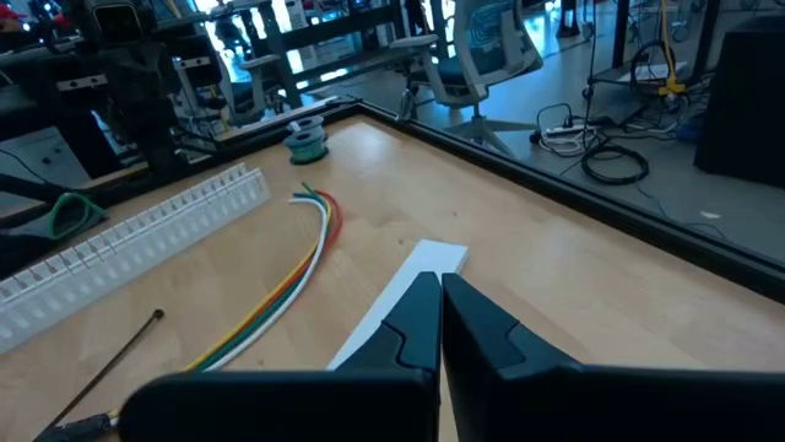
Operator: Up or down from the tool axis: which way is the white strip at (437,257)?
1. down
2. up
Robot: 1
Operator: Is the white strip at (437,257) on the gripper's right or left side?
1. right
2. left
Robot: 1
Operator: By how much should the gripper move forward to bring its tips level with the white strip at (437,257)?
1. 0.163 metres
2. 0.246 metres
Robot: 2
